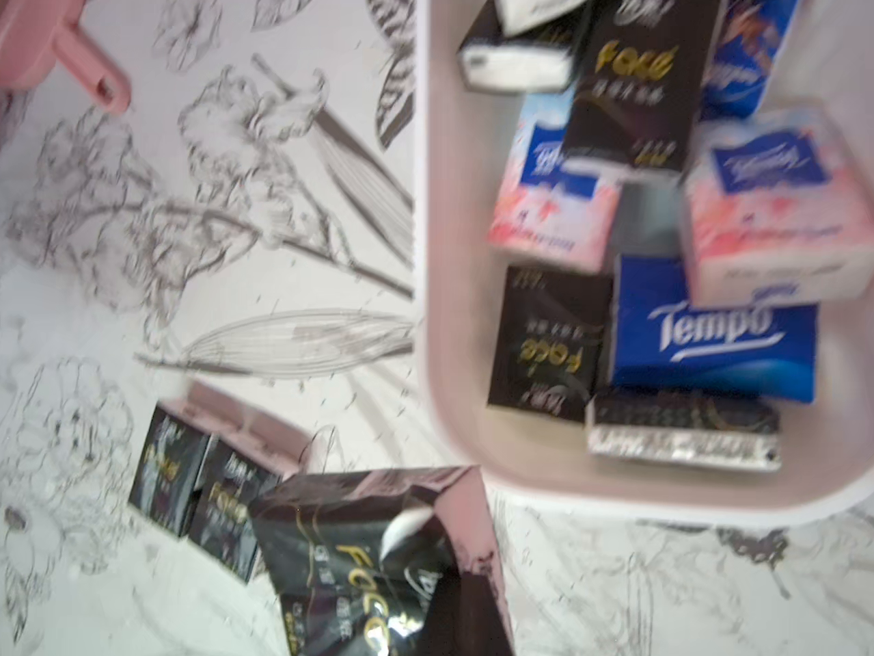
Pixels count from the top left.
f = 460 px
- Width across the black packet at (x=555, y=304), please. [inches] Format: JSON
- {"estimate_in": 1.8}
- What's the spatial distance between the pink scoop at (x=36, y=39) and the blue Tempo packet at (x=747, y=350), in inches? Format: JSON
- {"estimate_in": 19.1}
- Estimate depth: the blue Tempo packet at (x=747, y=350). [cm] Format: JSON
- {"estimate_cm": 17.7}
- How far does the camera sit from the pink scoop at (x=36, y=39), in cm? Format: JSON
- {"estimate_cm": 32.7}
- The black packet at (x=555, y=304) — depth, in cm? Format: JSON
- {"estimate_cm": 20.8}
